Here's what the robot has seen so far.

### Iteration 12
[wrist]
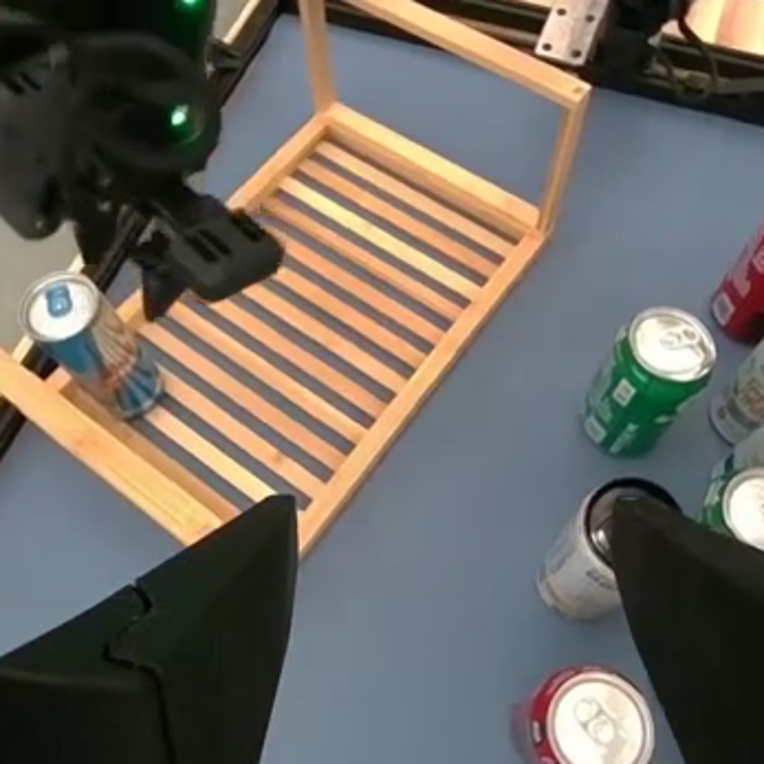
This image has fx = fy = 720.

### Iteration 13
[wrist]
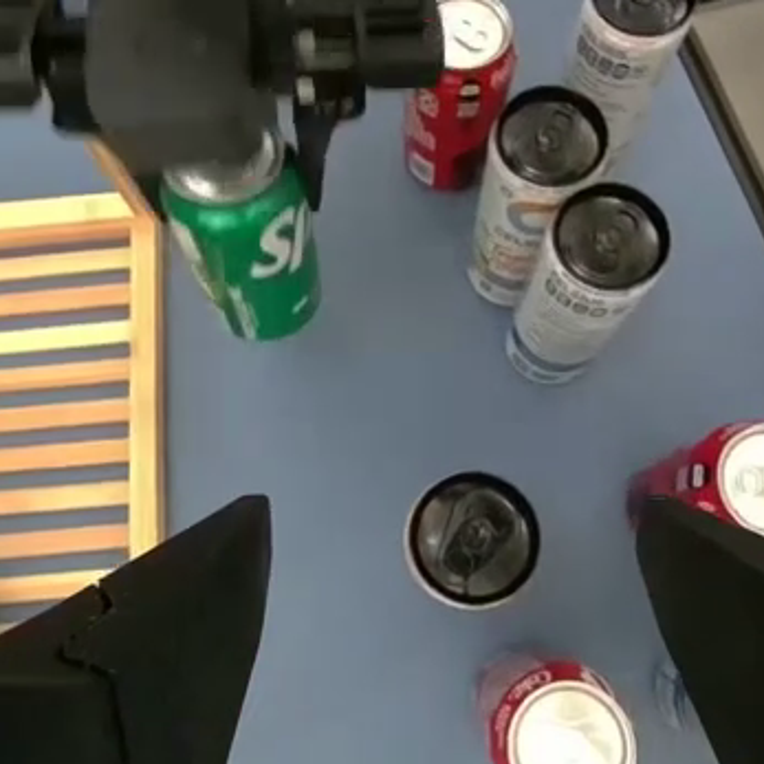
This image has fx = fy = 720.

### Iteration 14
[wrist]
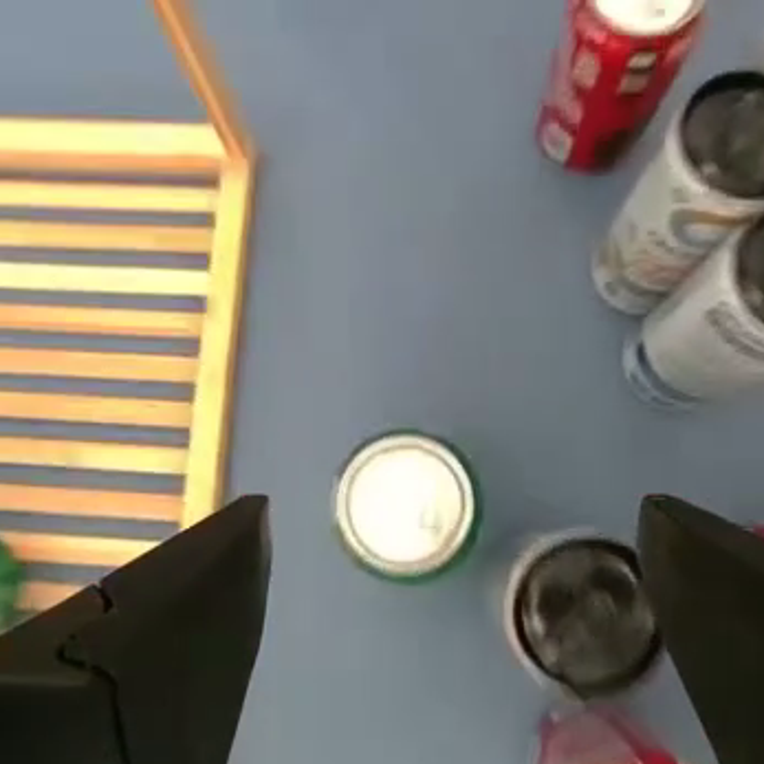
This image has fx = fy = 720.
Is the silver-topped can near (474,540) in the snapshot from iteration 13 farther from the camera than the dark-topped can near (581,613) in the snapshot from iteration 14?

yep

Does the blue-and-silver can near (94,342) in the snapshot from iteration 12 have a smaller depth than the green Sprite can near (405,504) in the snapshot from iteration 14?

nope

